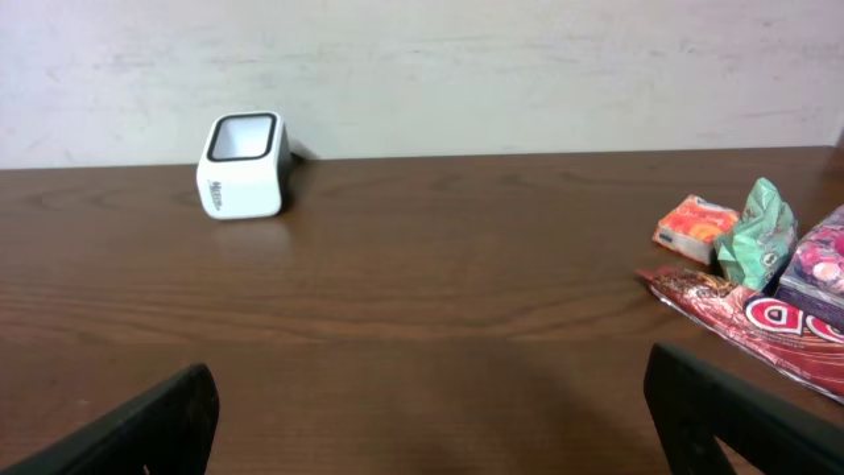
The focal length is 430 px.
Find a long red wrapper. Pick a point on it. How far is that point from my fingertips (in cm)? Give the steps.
Where the fingertips would meet: at (417, 392), depth ~ 9.5 cm
Long red wrapper: at (786, 337), depth ~ 28.6 cm
Forward = object depth - fingertip depth = 28.6 - 9.5 = 19.1 cm
Right of the fingertips ~ 24.9 cm
Down from the fingertips ~ 3.4 cm
Distance = sqrt(forward**2 + right**2 + down**2) = sqrt(19.1**2 + 24.9**2 + 3.4**2) = 31.6 cm
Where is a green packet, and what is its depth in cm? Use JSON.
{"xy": [754, 248], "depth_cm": 33.0}
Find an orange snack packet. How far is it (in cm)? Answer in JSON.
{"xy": [699, 219], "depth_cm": 39.1}
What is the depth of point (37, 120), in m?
0.599
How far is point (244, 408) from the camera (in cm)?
28.2
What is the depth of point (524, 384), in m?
0.288
